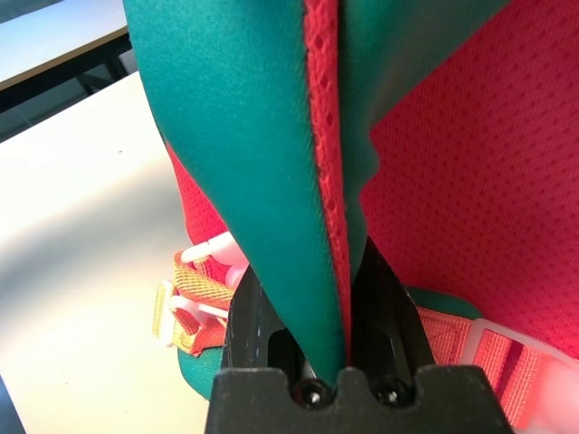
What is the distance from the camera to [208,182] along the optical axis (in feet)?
0.221

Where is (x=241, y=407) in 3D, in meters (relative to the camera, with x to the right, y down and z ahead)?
(-0.007, 0.033, 0.061)

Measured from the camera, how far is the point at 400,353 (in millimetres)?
73

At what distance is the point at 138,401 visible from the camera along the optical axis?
214mm

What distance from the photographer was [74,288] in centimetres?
30.1

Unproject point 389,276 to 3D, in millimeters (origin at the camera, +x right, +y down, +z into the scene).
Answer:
(27, 15, 91)

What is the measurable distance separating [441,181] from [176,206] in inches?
11.32

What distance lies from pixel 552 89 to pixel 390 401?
0.087 m

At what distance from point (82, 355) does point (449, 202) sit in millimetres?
258

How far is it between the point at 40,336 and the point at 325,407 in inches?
11.42

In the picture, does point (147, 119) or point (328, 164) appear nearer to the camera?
point (328, 164)

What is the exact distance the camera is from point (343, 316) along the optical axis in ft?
0.244

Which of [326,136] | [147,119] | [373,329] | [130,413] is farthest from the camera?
[147,119]

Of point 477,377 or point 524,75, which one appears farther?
point 524,75

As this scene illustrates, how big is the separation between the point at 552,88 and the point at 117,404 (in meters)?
0.260

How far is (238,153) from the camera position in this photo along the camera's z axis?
0.062m

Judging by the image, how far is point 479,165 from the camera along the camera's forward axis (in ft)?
0.343

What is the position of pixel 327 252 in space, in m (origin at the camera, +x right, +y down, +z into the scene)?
(0.008, 0.007, 0.067)

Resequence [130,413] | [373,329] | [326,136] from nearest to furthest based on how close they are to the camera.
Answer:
[326,136]
[373,329]
[130,413]

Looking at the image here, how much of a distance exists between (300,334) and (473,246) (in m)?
0.075

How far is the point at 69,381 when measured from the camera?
236mm

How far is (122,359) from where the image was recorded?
23.9 cm

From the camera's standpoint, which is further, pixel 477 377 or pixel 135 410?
pixel 135 410
